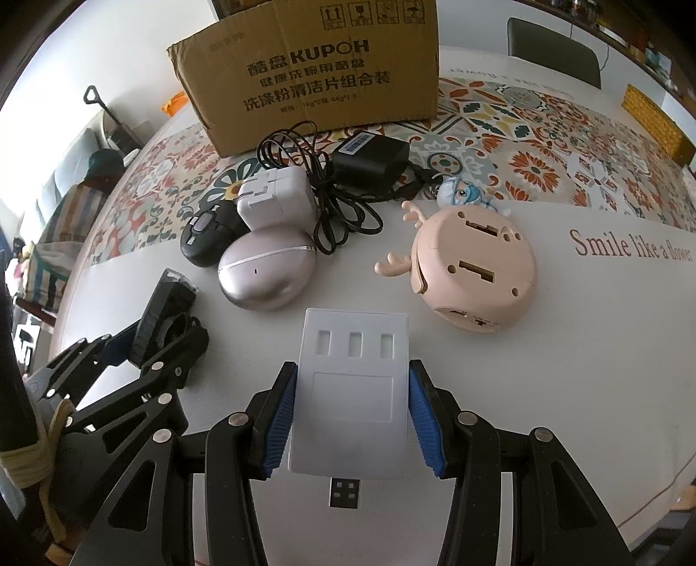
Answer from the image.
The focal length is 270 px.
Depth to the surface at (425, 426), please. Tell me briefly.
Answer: Maybe 85 millimeters.
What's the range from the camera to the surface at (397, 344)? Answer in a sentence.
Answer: The depth is 115 millimeters.
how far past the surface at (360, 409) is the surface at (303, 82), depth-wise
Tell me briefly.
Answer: 71 millimeters.
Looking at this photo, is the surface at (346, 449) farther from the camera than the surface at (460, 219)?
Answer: Nope
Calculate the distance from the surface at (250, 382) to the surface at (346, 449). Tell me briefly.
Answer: 74 millimeters
